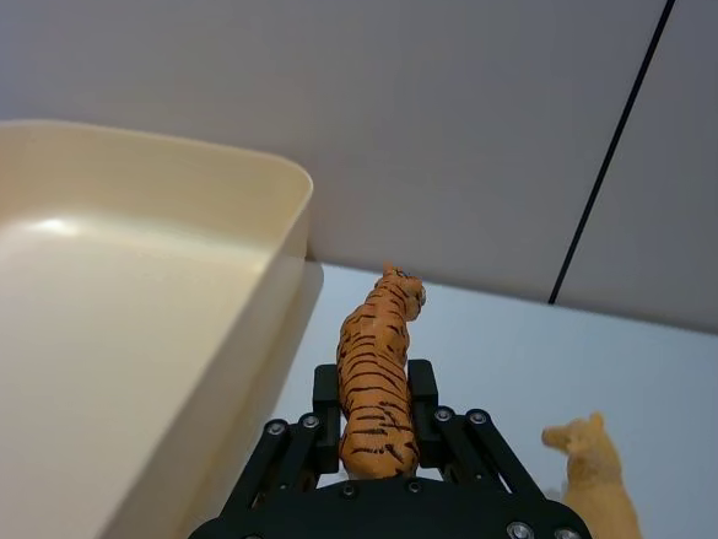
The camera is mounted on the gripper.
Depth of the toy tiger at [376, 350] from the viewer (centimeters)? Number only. 16.2
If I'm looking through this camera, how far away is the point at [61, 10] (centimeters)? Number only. 31.0
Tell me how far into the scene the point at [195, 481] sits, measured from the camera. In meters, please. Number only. 0.205
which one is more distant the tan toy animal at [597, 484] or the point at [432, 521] tan toy animal at [597, 484]
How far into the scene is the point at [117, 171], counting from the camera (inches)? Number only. 14.1
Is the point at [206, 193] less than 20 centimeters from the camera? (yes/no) no
